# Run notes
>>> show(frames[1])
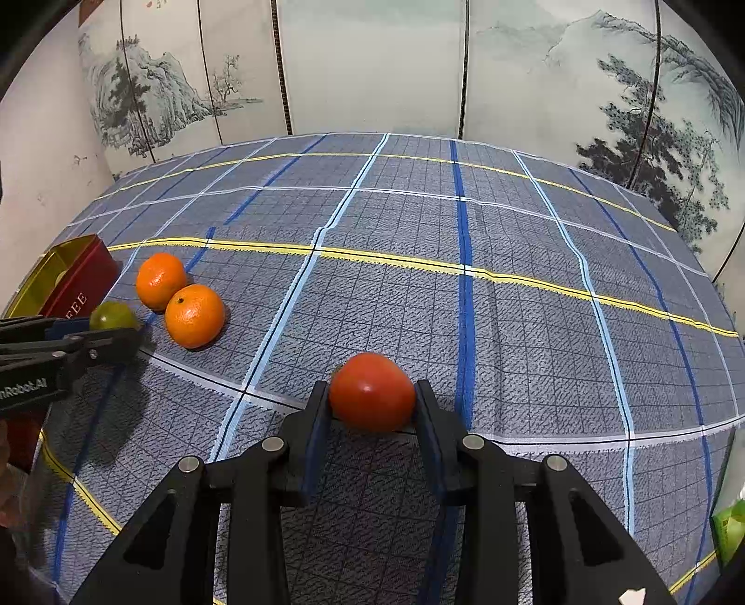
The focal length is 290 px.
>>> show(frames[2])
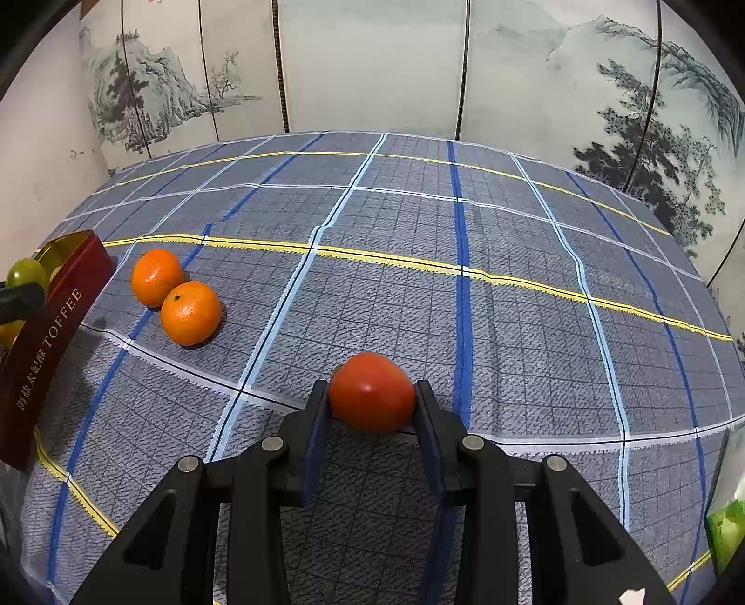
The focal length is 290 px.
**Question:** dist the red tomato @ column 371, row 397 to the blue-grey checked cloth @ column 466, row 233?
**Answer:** 16.3 centimetres

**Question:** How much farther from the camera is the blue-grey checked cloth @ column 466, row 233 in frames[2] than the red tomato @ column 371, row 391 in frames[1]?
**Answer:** 11.0 centimetres

